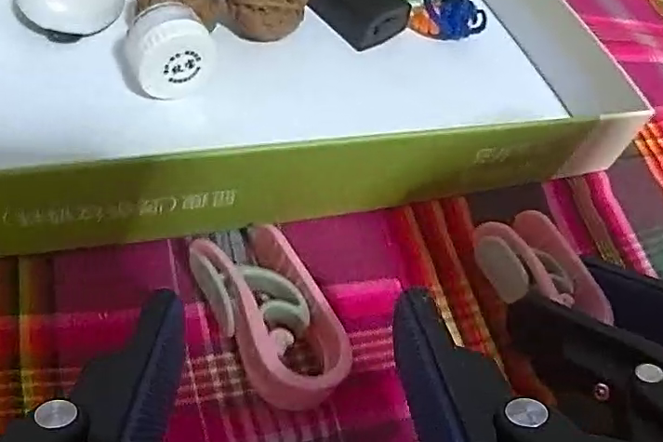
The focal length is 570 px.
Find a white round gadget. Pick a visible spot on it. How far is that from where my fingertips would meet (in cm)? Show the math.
Where the fingertips would meet: pixel (287, 306), depth: about 13.1 cm
White round gadget: pixel (166, 46), depth: about 16.8 cm
Ahead = object depth - fingertip depth = 16.8 - 13.1 = 3.7 cm
Right of the fingertips: about -3.7 cm
Down from the fingertips: about -6.8 cm
Distance = sqrt(ahead^2 + right^2 + down^2) = sqrt(3.7^2 + (-3.7)^2 + (-6.8)^2) = 8.6 cm
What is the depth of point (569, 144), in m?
0.180
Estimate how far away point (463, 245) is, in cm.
17.4
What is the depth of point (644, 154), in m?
0.228
